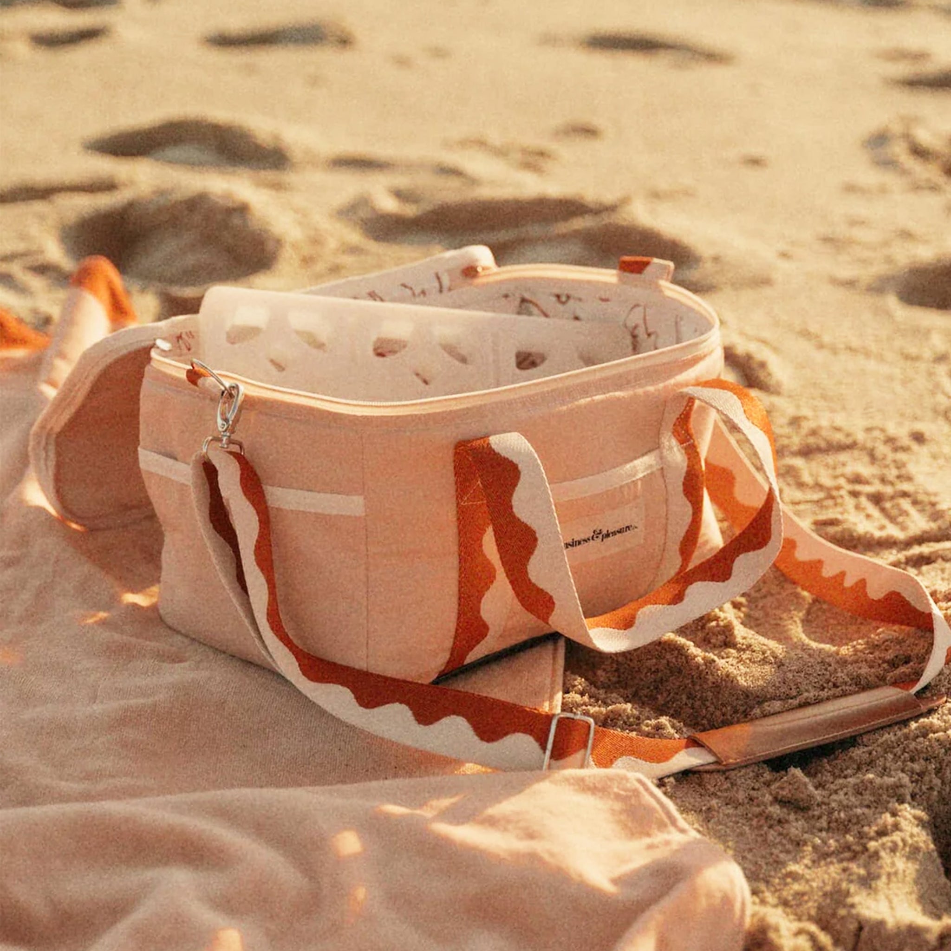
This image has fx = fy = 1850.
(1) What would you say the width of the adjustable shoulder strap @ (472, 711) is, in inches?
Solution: Approximately 1.5 in.
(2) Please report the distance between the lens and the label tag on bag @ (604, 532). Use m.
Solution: I'd estimate 1.243 m.
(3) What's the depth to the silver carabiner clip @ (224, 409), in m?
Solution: Approximately 1.145 m.
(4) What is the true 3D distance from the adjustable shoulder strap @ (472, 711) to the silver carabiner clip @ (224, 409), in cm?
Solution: I'd say 24.6 cm.
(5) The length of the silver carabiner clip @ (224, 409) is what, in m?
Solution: My estimate is 0.055 m.
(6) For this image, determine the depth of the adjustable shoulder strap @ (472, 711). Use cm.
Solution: Somewhere near 116.8 cm.
